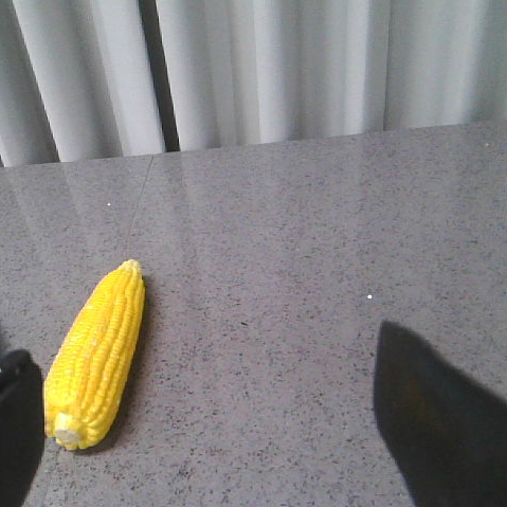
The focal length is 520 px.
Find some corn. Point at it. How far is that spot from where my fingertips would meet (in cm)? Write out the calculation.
Where the fingertips would meet: at (215, 383), depth ≈ 11.7 cm
Corn: at (86, 379), depth ≈ 33.3 cm
Ahead = object depth - fingertip depth = 33.3 - 11.7 = 21.6 cm
Right of the fingertips ≈ -7.7 cm
Down from the fingertips ≈ 5.6 cm
Total distance = √(ahead² + right² + down²) = √(21.6² + (-7.7)² + 5.6²) = 23.6 cm
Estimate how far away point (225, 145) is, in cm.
75.7
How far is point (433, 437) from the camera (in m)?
0.093
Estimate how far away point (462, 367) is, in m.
0.362
